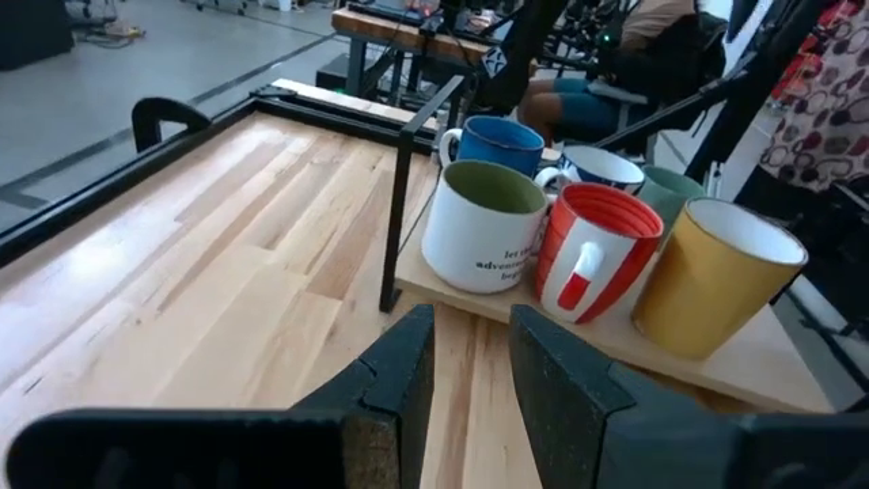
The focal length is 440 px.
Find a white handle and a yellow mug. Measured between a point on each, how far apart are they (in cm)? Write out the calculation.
White handle: pixel (592, 253), depth ≈ 32.7 cm
Yellow mug: pixel (731, 258), depth ≈ 33.0 cm
Offset in the image plane ≈ 10.7 cm
Depth offset = 33.0 - 32.7 = 0.3 cm
Distance = √(offset in the image plane² + depth offset²) = √(10.7² + 0.3²) = 10.7 cm
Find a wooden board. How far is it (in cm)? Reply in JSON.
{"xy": [755, 371], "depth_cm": 39.7}
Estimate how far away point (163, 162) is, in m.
0.536
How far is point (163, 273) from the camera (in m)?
0.400
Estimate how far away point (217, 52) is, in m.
3.548
